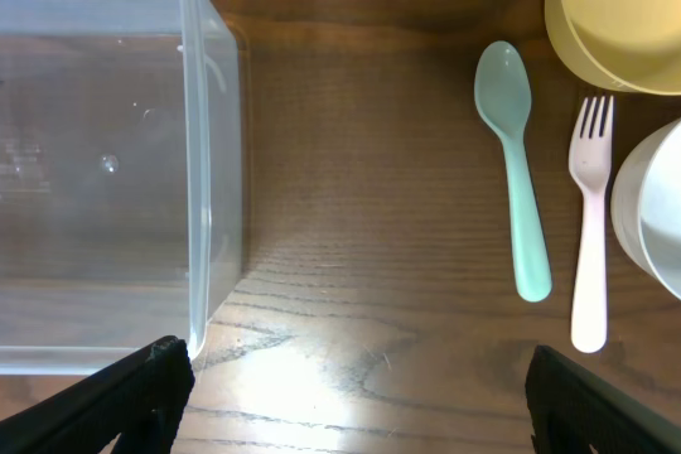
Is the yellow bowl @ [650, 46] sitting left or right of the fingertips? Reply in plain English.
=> The lateral correction needed for the yellow bowl @ [650, 46] is to the right.
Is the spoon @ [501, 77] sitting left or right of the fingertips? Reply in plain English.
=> The lateral correction needed for the spoon @ [501, 77] is to the right.
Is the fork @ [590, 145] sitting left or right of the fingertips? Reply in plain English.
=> The lateral correction needed for the fork @ [590, 145] is to the right.
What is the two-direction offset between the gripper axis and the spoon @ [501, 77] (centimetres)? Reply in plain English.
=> The in-plane displacement from the gripper axis to the spoon @ [501, 77] amounts to 8.7 centimetres to the right and 5.0 centimetres up.
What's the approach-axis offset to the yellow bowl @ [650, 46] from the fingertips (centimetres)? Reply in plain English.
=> Along where the gripper points, the separation between its tips and the yellow bowl @ [650, 46] is 19.7 centimetres.
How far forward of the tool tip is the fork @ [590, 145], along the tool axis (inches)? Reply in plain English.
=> Measured along the approach axis, the fingertips are short of the fork @ [590, 145] by 6.9 inches.
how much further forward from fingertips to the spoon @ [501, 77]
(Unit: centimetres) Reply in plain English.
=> The forward offset of the spoon @ [501, 77] from the gripper's fingertips along the approach axis is 18.6 centimetres.
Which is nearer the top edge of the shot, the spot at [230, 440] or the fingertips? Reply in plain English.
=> The fingertips are nearer the top of the shot than the spot at [230, 440].
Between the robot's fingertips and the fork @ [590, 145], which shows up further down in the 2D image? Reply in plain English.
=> The robot's fingertips are further down in the 2D image.
